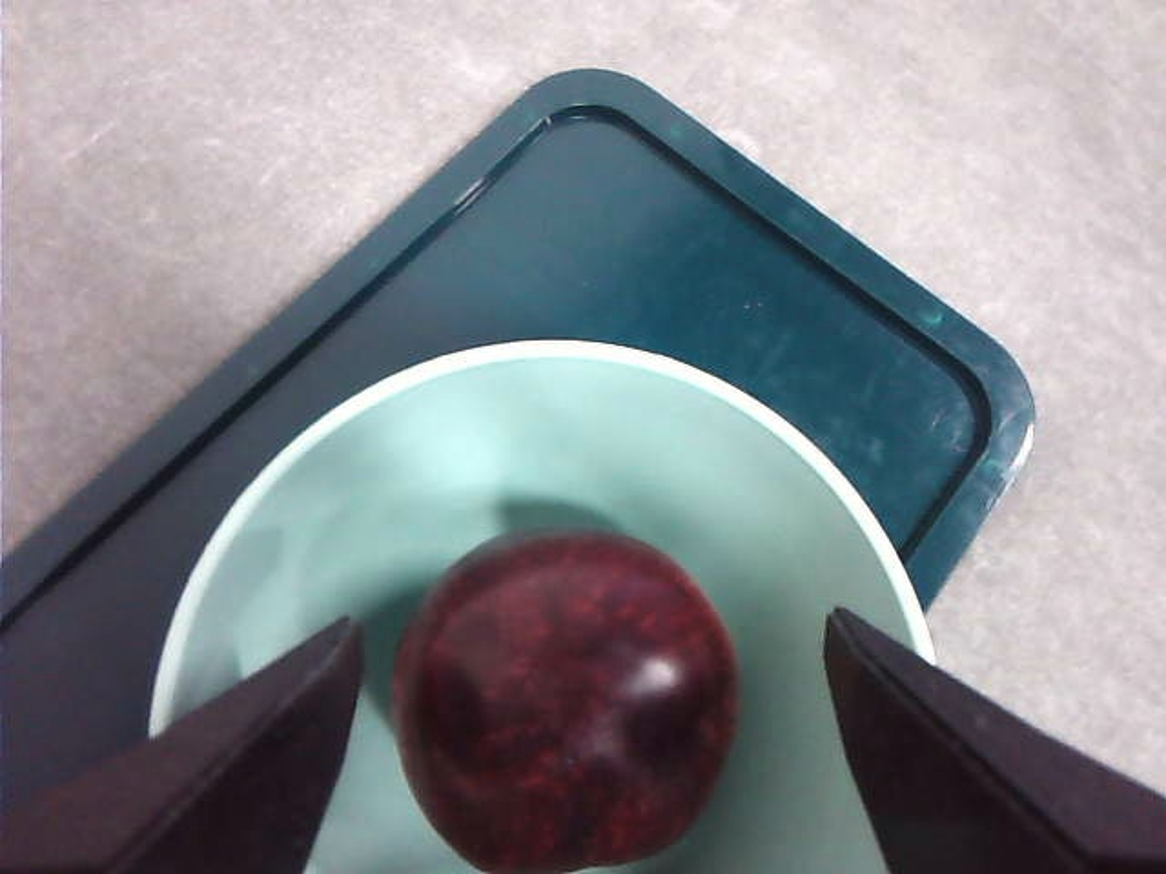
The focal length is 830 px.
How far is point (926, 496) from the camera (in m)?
0.207
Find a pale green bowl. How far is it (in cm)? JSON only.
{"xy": [549, 428], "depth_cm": 17.1}
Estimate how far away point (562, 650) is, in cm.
13.2
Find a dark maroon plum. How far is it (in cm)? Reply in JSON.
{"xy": [569, 692], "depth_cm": 12.9}
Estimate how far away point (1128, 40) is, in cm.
27.1
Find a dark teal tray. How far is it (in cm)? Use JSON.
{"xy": [729, 274], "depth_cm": 22.4}
